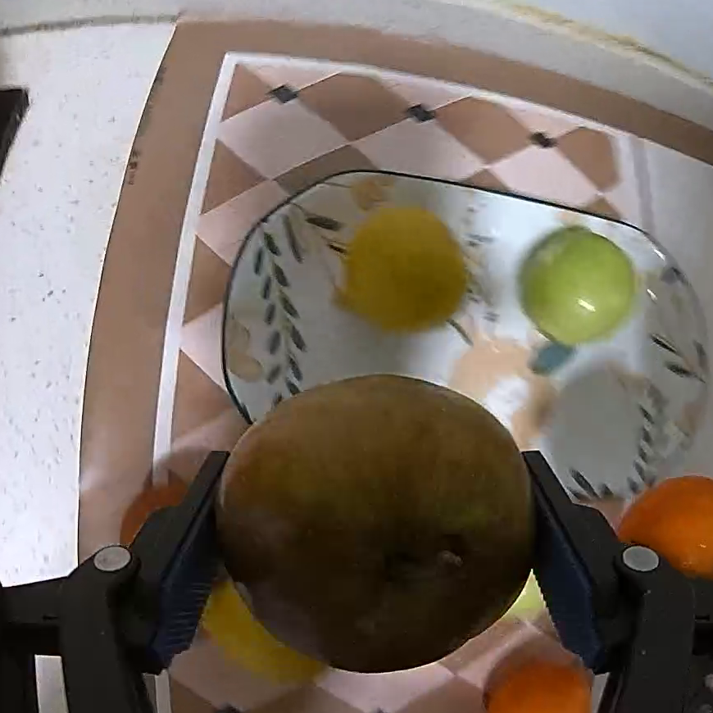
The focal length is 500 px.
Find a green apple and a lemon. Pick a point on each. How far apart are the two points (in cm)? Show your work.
Green apple: at (575, 281), depth ≈ 22.4 cm
Lemon: at (407, 277), depth ≈ 20.8 cm
Offset in the image plane ≈ 8.1 cm
Depth offset = 22.4 − 20.8 = 1.6 cm
Total distance = √(offset in the image plane² + depth offset²) = √(8.1² + 1.6²) = 8.3 cm
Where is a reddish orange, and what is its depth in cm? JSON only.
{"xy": [689, 518], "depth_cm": 13.8}
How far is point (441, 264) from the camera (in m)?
0.21
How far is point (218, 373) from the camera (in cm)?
24.1
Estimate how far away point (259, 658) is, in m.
0.17
